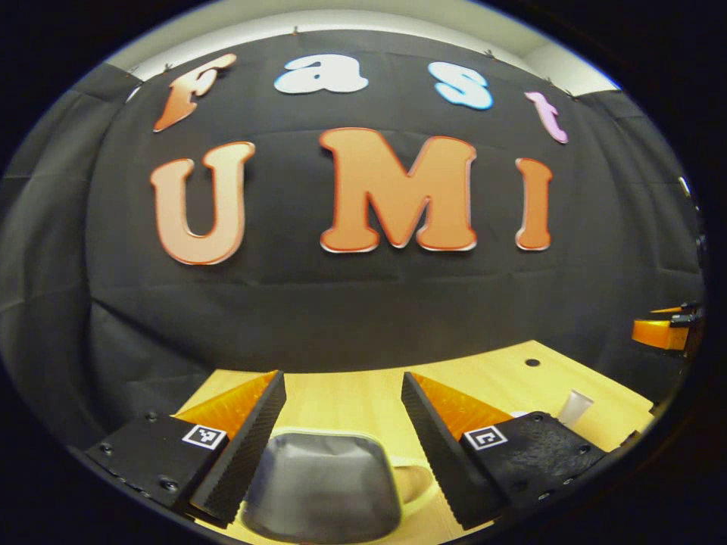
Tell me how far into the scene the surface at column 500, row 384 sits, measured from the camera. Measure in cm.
Depth: 50.8 centimetres.
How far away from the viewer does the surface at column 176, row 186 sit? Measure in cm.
42.9 centimetres, roughly.
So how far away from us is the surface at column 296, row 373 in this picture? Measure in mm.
636 millimetres or so.
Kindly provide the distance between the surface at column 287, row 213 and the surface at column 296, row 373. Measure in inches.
I get 20.0 inches.
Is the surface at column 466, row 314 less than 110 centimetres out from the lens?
yes
